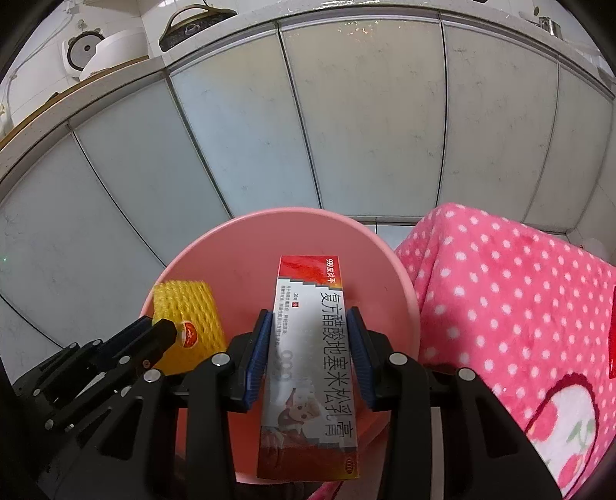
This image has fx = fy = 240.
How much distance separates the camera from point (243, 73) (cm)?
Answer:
Its depth is about 48.4 cm.
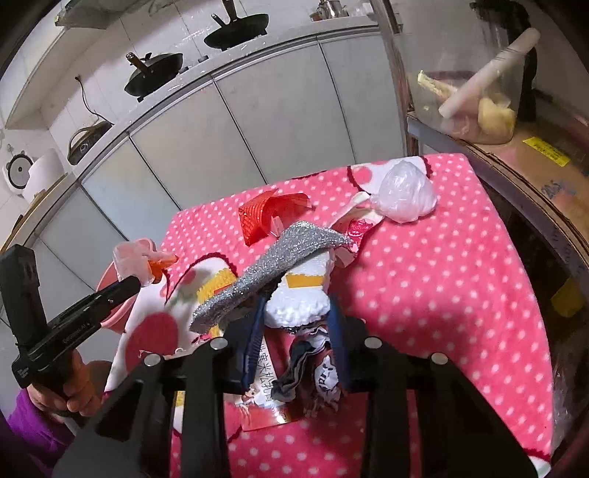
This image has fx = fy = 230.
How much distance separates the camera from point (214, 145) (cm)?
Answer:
Its depth is about 76.3 cm.
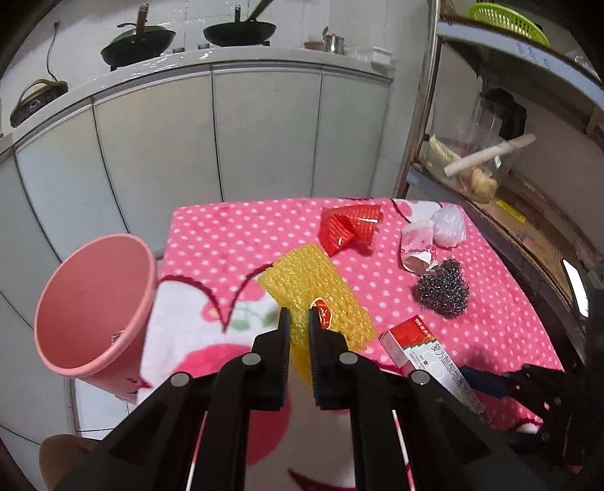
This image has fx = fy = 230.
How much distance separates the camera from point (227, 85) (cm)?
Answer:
Its depth is about 55.9 cm.
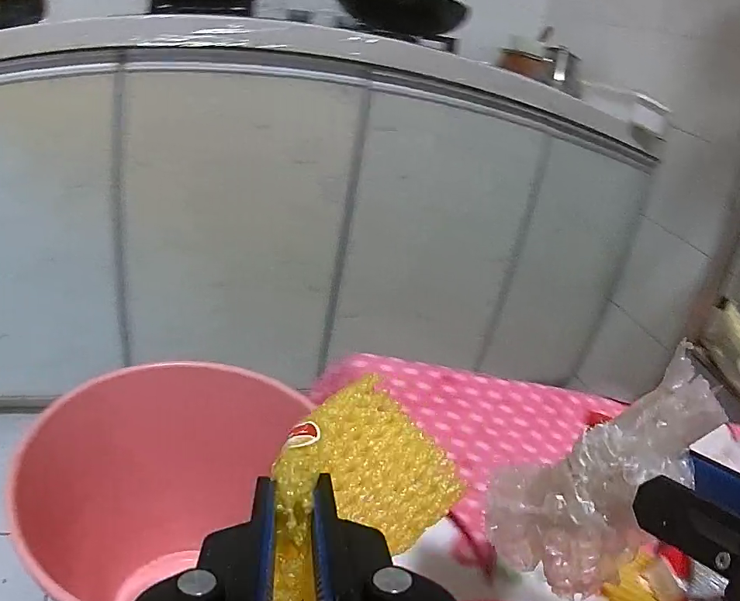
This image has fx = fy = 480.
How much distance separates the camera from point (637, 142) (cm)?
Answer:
Its depth is about 95.9 cm.
